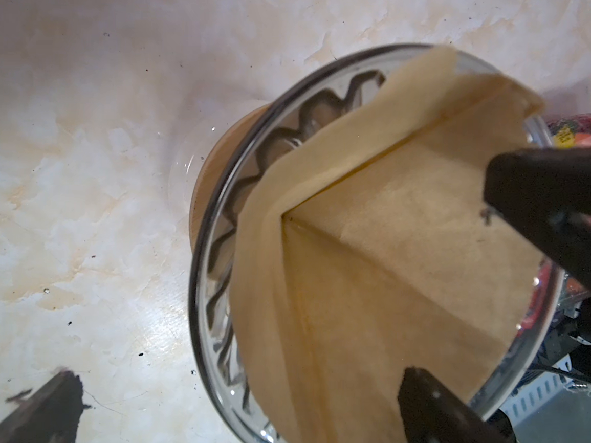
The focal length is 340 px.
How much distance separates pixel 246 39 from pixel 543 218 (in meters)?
0.212

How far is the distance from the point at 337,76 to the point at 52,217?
0.716ft

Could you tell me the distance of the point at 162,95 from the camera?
21.9 centimetres

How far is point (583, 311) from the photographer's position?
1.311ft

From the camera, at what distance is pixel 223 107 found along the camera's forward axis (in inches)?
9.35

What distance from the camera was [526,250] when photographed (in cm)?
10.7

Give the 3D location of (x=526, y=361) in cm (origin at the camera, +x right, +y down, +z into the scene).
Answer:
(6.7, 3.9, 11.9)

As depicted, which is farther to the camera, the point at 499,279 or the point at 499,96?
the point at 499,279

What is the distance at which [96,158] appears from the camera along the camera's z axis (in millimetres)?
211

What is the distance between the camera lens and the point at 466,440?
0.260 ft

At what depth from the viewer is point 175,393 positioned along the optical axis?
26.9cm

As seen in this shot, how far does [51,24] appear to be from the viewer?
0.605 feet

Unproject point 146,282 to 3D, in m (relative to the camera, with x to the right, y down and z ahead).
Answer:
(-0.111, 0.042, 0.241)

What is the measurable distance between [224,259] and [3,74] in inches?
8.47

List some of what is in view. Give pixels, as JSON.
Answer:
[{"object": "coffee filter", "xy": [379, 251]}, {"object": "glass dripper", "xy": [199, 279]}]

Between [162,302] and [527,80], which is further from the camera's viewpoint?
[527,80]

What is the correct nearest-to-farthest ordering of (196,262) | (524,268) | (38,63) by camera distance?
(196,262) → (524,268) → (38,63)

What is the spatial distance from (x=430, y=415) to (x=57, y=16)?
259mm
